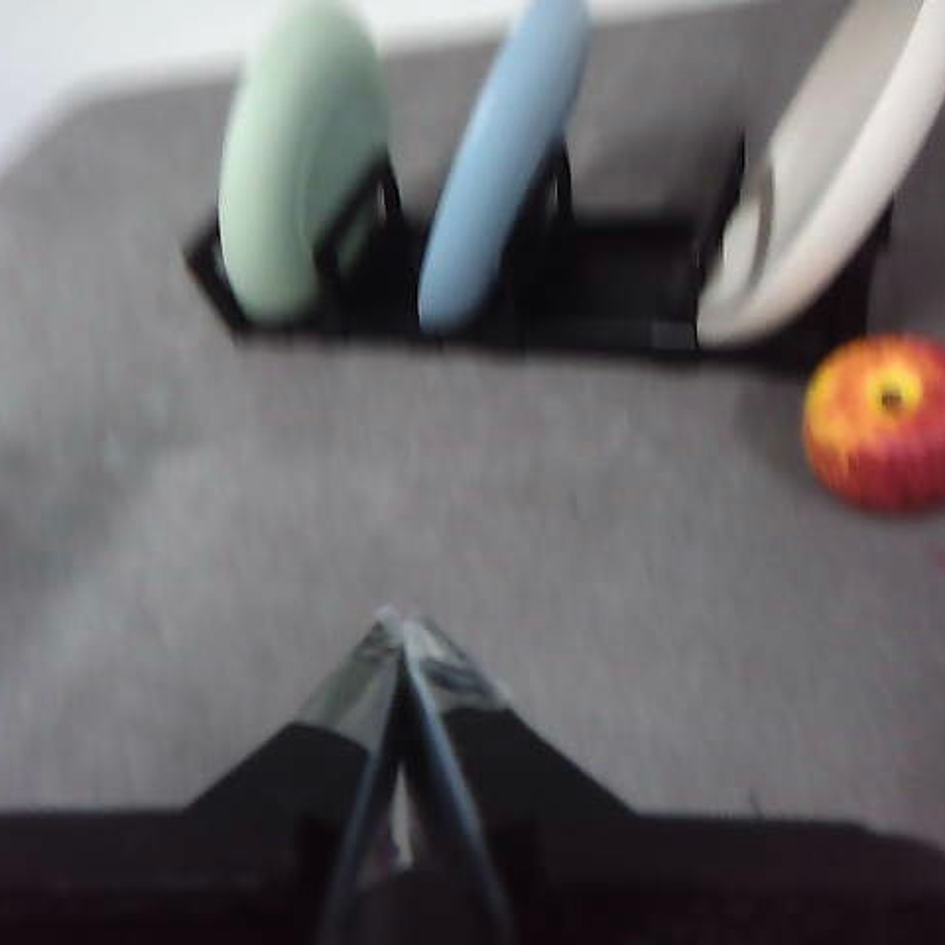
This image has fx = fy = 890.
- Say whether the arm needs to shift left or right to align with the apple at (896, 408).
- Right, no doubt.
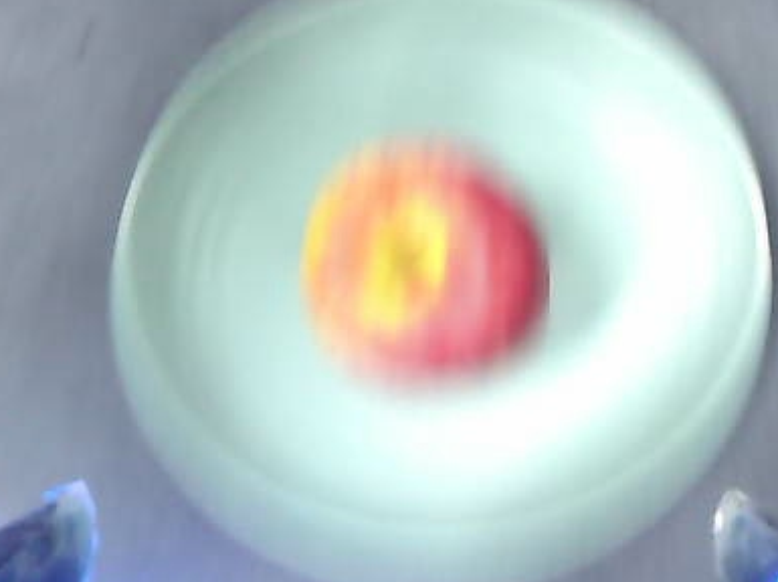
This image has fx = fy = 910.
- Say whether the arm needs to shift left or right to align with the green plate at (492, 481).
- Right, no doubt.
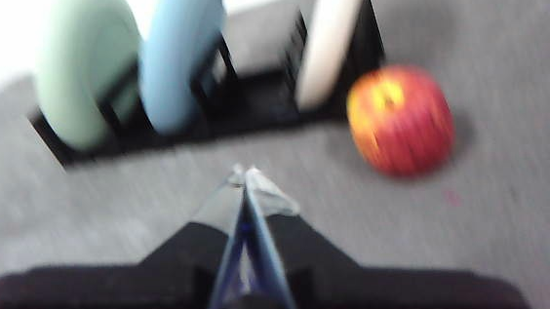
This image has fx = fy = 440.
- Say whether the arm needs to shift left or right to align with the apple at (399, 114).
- Right, no doubt.
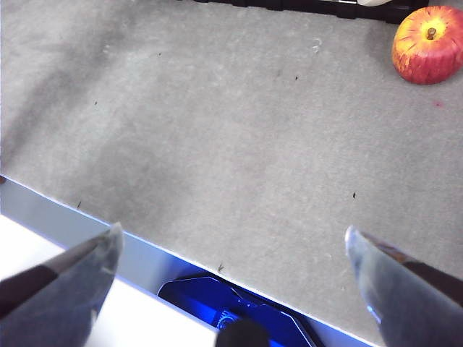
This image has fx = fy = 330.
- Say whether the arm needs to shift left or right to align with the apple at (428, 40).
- Right, no doubt.
